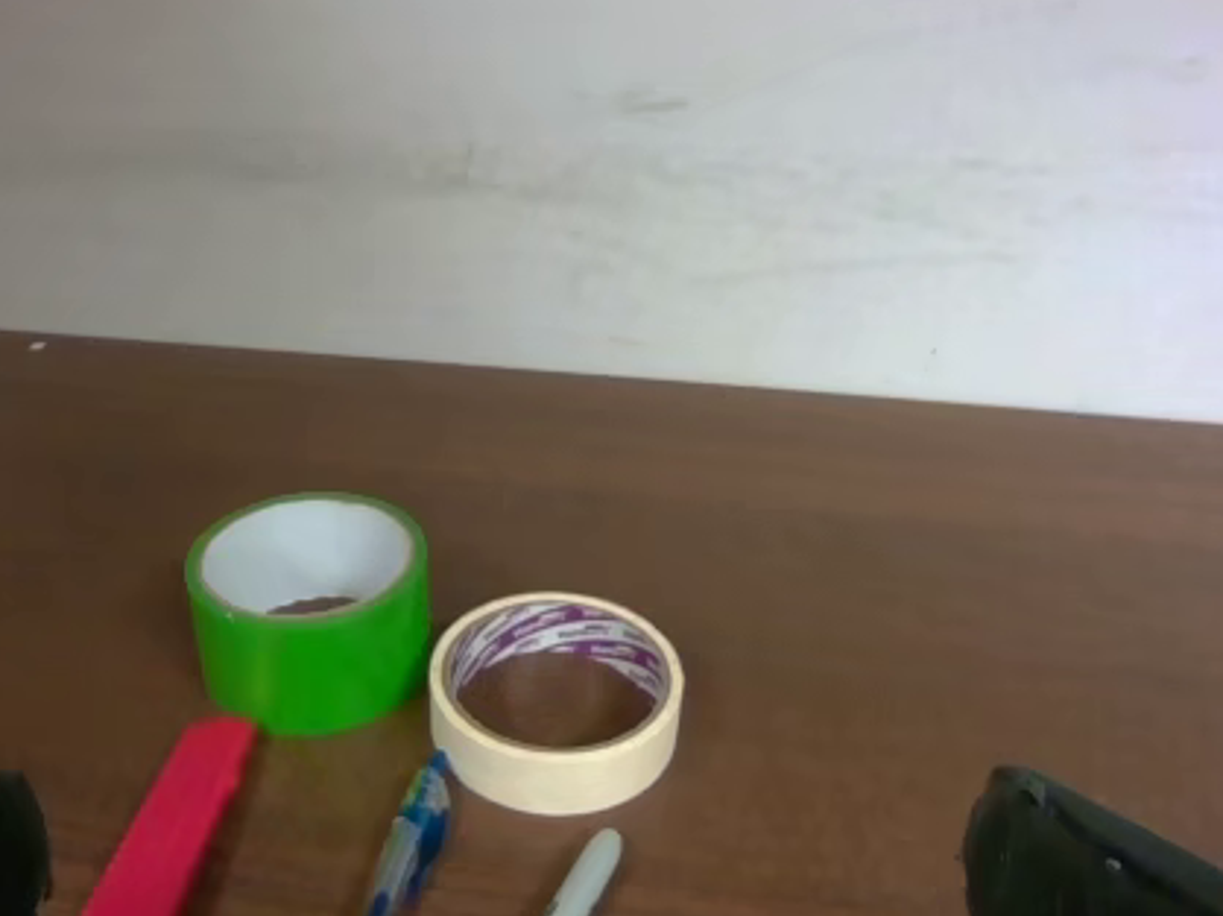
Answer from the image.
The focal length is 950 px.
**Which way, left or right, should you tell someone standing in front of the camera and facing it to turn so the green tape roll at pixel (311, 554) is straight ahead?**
right

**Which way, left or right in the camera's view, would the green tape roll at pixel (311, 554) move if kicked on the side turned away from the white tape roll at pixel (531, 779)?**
right

